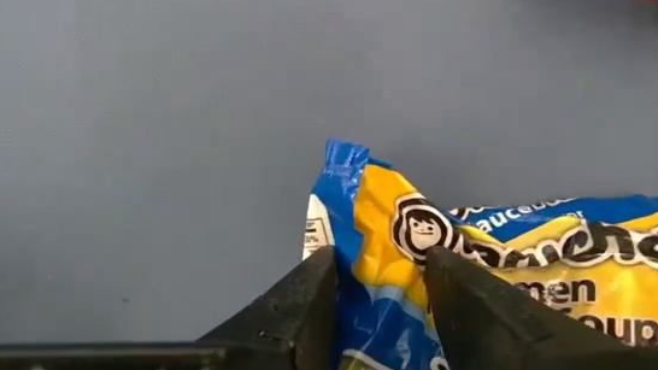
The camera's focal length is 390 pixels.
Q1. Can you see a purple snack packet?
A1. No

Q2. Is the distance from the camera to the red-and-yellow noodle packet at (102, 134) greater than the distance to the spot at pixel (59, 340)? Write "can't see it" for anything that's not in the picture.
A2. can't see it

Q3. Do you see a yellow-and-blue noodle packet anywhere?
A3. Yes

